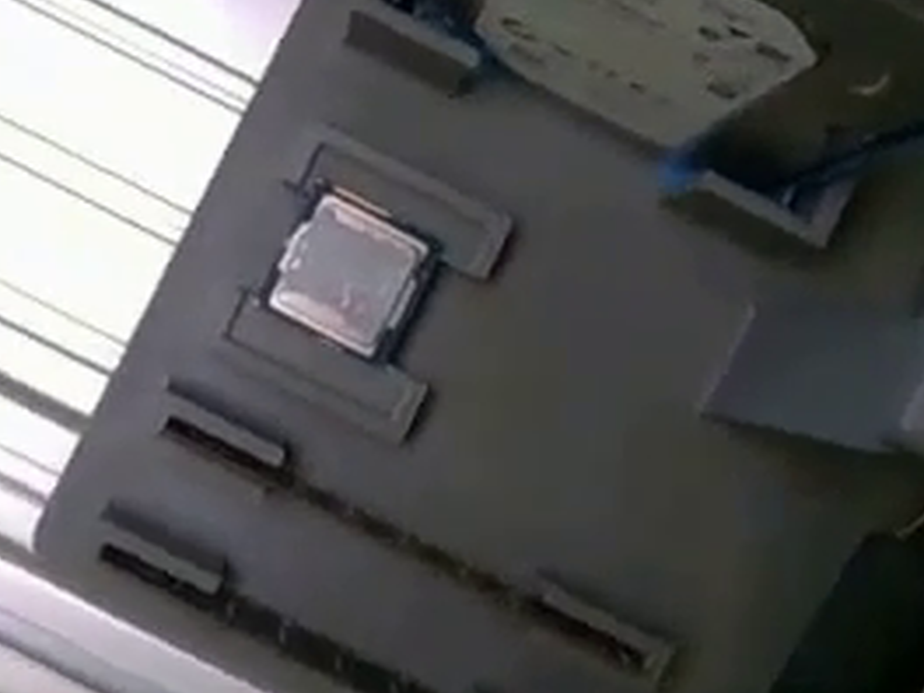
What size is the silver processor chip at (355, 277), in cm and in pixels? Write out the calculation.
True size: about 3.6 cm
Edges: (287, 241), (410, 307)
Size in the image = sqrt((410 - 287)^2 + (307 - 241)^2) = 140 px
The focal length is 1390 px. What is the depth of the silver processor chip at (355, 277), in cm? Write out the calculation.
Depth = focal length * true size / size in the image = 1390 * 3.6 / 140 = 35.7 cm
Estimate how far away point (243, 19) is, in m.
0.367
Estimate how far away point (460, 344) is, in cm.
36.3
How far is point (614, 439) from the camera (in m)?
0.364
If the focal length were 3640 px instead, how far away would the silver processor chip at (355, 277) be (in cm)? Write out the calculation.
Depth = focal length * true size / size in the image = 3640 * 3.6 / 140 = 93.6 cm
